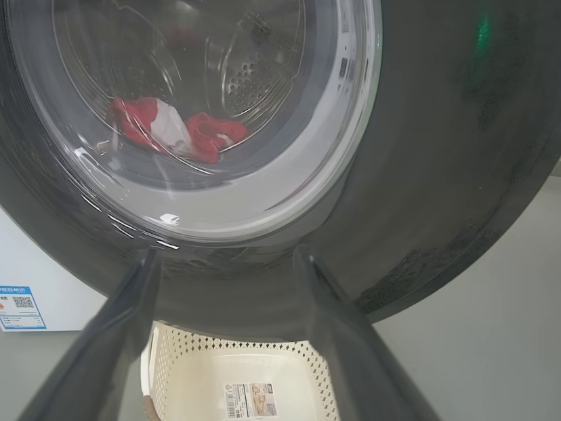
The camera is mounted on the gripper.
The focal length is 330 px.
I'm checking: the clothes at (176, 129) further than 68 cm from the camera? Return a boolean.

False

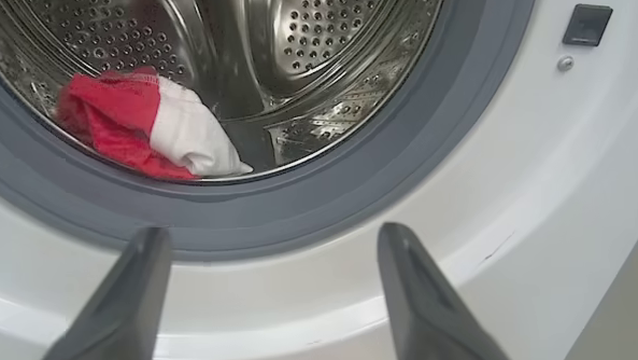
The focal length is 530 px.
I'm checking: the surface at (354, 211) further than 45 cm from the camera? Return a boolean.

False

